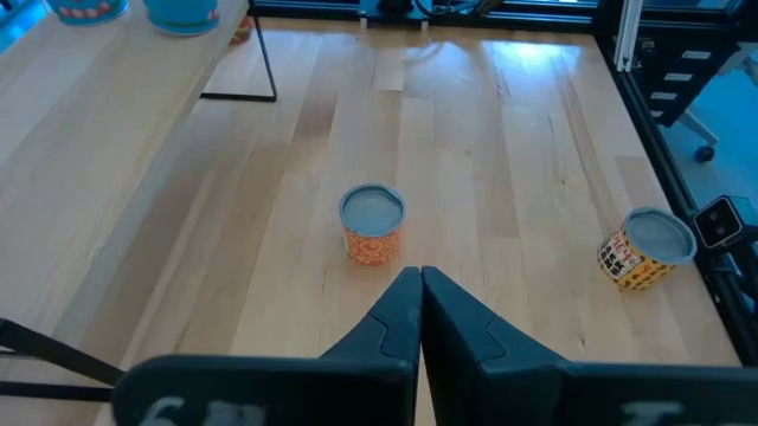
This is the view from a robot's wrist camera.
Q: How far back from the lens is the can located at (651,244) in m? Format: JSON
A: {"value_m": 0.364}
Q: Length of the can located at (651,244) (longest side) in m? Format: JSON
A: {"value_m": 0.086}
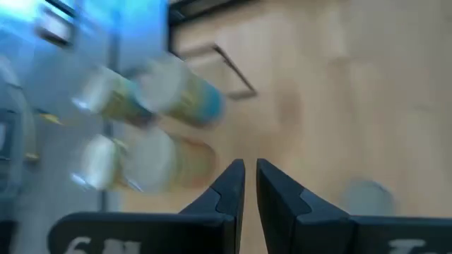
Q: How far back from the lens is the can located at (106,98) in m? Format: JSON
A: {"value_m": 0.294}
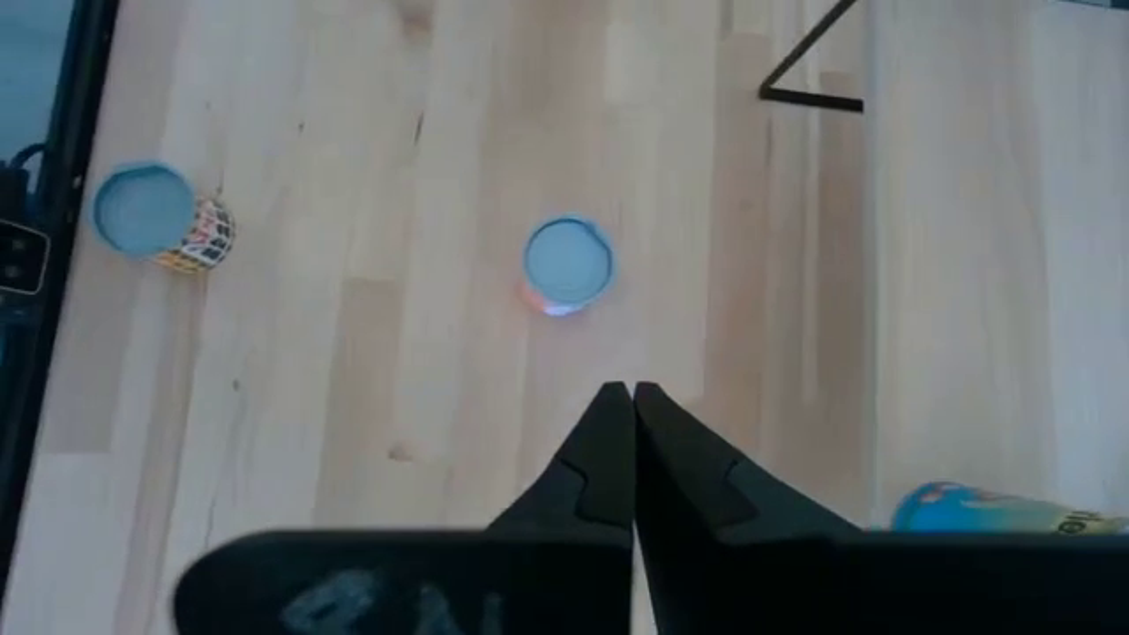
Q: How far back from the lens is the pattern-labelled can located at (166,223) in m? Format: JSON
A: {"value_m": 0.363}
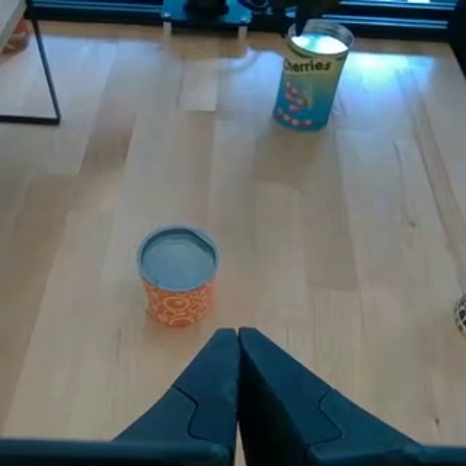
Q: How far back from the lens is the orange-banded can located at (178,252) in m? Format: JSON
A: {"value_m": 0.388}
